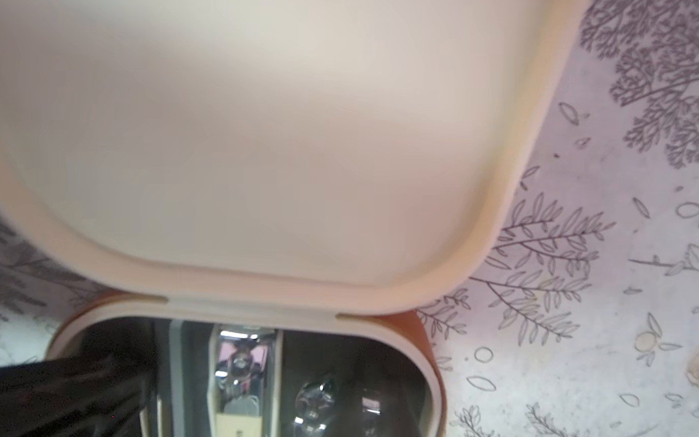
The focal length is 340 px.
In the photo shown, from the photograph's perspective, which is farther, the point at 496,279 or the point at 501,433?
the point at 501,433

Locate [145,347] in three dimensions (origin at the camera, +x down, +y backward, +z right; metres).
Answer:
(0.033, -0.100, -0.057)

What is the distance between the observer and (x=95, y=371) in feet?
0.292

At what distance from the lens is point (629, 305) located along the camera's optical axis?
0.353 ft

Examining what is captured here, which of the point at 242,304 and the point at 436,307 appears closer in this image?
the point at 242,304

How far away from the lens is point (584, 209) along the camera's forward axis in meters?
0.097

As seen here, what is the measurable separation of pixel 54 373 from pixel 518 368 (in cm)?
13.1

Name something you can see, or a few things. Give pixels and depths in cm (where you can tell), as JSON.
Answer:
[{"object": "large clipper", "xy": [243, 410], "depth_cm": 10.1}, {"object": "small clipper", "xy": [368, 404]}]

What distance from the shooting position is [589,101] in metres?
0.088

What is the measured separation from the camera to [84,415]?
0.085 metres

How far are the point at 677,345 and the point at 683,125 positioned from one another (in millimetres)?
72

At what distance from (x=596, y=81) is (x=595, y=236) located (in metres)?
0.042

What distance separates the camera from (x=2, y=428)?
0.071 m

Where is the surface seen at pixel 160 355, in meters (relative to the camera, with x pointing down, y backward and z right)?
(0.036, -0.101, -0.053)

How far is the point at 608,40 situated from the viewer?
0.083 metres

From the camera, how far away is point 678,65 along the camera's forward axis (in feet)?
0.277

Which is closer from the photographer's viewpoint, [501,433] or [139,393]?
[139,393]

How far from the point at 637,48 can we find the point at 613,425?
122 millimetres
